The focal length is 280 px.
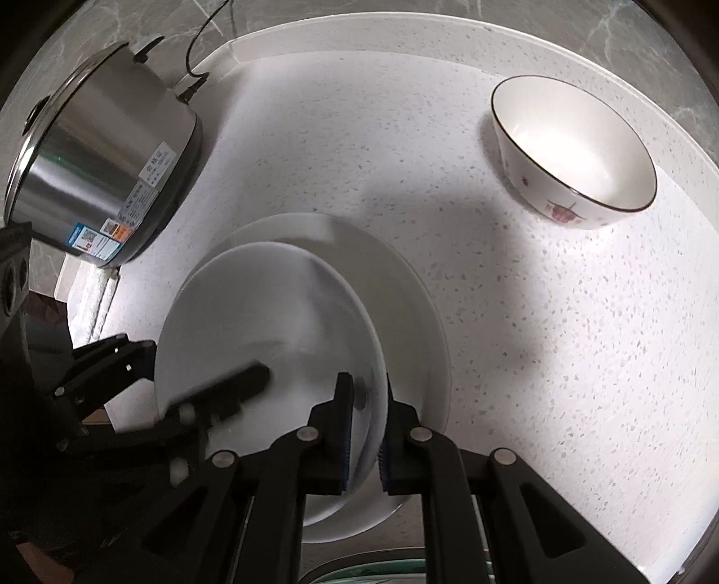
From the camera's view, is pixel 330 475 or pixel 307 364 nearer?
pixel 330 475

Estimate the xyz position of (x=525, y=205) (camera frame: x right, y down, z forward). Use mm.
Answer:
(131, -81, 178)

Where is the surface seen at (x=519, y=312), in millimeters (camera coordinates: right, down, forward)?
(109, 3, 164)

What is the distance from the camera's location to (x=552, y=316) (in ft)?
0.513

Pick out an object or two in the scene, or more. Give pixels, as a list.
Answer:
- steel pot (99,171)
- flower-patterned bowl (575,153)

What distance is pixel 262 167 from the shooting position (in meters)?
0.257

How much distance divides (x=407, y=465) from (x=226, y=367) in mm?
134

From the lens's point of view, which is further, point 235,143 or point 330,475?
point 235,143

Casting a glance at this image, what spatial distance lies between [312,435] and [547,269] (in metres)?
0.186

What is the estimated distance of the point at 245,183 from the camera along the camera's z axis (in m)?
0.258

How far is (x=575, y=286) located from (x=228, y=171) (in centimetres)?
36.5

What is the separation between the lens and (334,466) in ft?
0.225

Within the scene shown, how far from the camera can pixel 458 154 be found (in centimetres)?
20.3

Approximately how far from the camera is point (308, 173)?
9.33 inches

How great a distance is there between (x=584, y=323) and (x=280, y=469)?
0.669 feet

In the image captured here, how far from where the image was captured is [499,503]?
50 mm

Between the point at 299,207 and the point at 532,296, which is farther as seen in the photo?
the point at 299,207

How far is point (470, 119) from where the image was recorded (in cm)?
20.9
